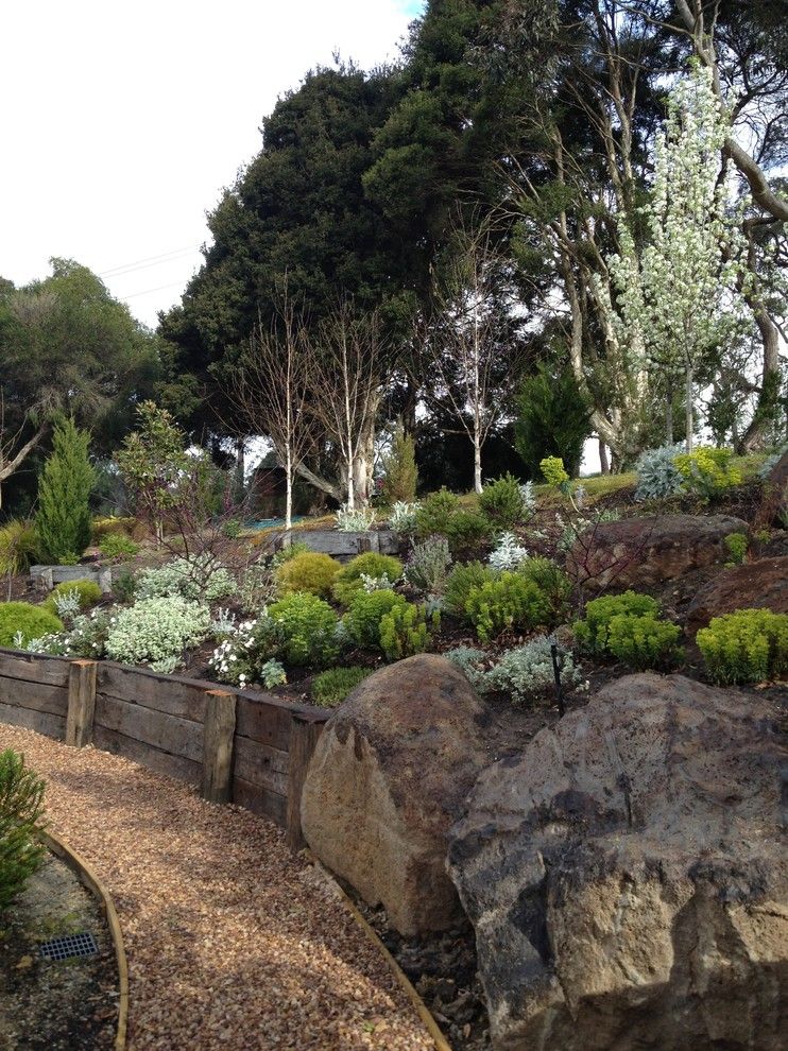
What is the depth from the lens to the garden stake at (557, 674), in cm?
423.0
